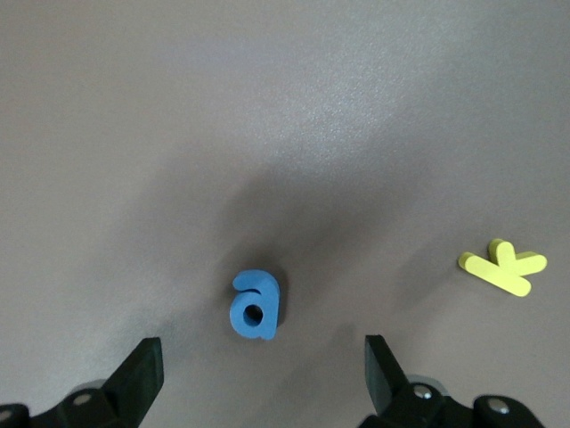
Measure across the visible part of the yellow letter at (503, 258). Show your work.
Actual size ≈ 2.1 cm
Edge pixels: (492, 283), (511, 243)
Apparent size = sqrt((511 - 492)^2 + (283 - 243)^2) = 44 px
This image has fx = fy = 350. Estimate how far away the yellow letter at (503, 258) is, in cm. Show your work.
Distance from the camera = focal length * actual size / apparent size = 350 * 2.1 / 44 = 16.7 cm
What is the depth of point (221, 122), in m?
0.165
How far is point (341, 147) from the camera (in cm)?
16.3
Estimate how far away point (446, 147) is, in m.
0.161
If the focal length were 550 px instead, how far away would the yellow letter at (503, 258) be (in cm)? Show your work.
Distance from the camera = focal length * actual size / apparent size = 550 * 2.1 / 44 = 26.2 cm
